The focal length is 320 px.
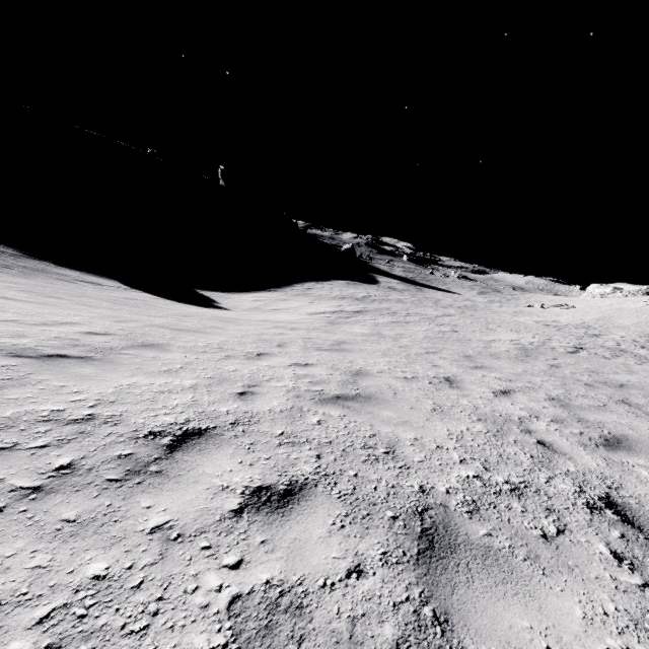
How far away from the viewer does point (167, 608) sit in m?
1.51

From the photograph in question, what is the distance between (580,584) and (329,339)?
919 cm

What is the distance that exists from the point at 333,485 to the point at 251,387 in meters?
2.26

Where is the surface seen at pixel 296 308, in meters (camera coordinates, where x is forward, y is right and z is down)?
(23.91, -2.05, -1.16)

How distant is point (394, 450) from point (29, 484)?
9.83 feet

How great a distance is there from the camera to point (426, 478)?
3039mm

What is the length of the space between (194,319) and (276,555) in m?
11.0

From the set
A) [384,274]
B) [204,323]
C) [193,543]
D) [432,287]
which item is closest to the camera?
[193,543]

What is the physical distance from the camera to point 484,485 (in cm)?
311

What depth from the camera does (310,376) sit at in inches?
223

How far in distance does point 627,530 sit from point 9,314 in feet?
33.0

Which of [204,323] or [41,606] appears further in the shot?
[204,323]

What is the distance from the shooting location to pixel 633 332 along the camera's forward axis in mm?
25578

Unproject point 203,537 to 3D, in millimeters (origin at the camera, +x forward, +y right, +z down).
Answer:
(1933, -722, 1271)

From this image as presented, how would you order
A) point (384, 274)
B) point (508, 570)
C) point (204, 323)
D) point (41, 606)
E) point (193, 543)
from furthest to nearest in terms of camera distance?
point (384, 274)
point (204, 323)
point (508, 570)
point (193, 543)
point (41, 606)

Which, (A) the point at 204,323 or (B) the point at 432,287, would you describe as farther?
(B) the point at 432,287

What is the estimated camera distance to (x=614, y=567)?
2332 millimetres

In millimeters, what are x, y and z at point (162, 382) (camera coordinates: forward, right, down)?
(4305, -2146, 773)

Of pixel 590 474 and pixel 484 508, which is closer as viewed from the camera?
pixel 484 508

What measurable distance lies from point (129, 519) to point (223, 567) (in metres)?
0.67

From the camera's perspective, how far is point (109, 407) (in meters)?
3.32

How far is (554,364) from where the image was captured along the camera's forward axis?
11.1 meters

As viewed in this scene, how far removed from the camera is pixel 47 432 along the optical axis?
2672 mm
